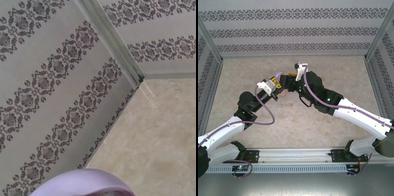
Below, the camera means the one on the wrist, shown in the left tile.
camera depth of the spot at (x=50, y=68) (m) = 0.729
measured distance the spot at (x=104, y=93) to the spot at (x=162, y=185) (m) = 0.378
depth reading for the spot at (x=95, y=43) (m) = 0.818
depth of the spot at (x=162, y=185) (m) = 0.532
